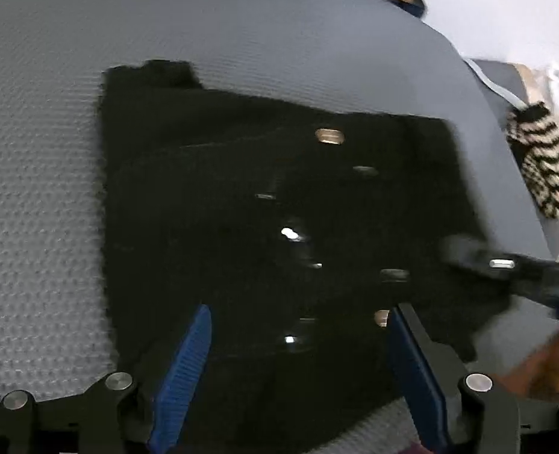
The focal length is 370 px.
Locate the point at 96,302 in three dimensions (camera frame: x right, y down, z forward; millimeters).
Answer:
(-95, 40, 173)

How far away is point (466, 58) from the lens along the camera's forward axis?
30.98 inches

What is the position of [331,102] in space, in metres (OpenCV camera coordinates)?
(0.049, -0.118, 0.335)

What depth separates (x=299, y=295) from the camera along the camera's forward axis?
0.699 feet

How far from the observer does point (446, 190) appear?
0.872 feet

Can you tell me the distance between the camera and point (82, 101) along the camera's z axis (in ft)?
0.677

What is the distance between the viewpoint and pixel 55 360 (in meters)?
0.151

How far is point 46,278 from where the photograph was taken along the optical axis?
0.163m

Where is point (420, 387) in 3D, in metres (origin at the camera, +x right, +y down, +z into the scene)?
(0.033, 0.038, 0.077)

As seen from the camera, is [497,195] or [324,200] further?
[497,195]

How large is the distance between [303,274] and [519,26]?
2.983 ft

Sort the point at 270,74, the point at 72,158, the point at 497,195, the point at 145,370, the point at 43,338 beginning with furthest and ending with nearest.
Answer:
the point at 497,195
the point at 270,74
the point at 72,158
the point at 43,338
the point at 145,370

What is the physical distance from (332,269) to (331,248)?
0.044 feet

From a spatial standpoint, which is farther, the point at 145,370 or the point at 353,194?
the point at 353,194

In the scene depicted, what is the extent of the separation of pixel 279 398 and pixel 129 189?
14.3 centimetres

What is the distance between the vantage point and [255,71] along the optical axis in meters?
0.297

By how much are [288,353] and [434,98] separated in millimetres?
422

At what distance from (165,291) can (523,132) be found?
852 millimetres

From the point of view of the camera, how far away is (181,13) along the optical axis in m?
0.278

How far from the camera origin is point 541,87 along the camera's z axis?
807 mm

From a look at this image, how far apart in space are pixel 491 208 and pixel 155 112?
421mm

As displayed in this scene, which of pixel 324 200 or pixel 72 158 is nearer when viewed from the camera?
pixel 72 158

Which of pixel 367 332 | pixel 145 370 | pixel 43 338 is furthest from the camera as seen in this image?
pixel 367 332
